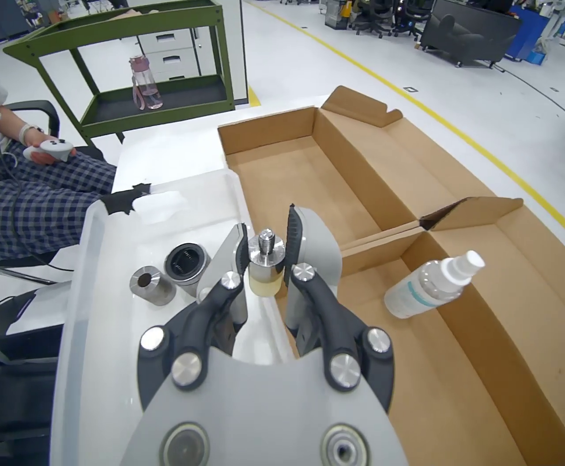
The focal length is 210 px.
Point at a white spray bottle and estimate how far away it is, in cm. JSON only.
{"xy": [430, 284], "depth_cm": 18.6}
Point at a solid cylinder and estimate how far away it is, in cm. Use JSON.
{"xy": [150, 286], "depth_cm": 25.3}
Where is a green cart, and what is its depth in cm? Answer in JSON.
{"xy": [159, 28], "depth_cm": 65.2}
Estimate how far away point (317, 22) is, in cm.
383.5
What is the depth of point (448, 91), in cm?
208.9
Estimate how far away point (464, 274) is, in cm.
16.2
